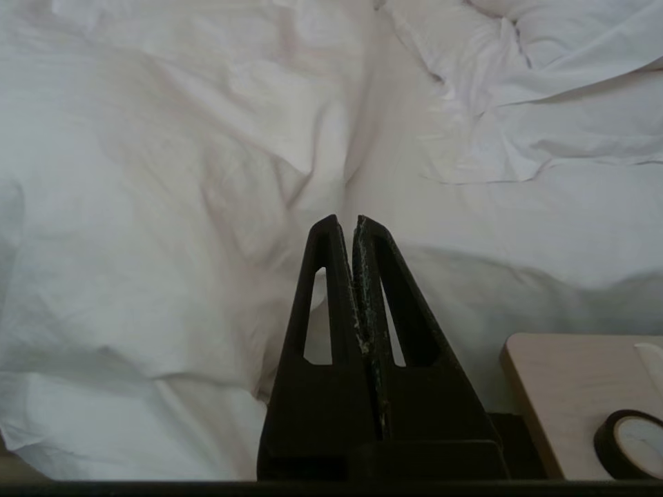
> Give the pixel coordinates of the hanging duvet.
(117, 228)
> Compare the depth of the point at (103, 252) and the point at (291, 112). Which is farther?
point at (291, 112)
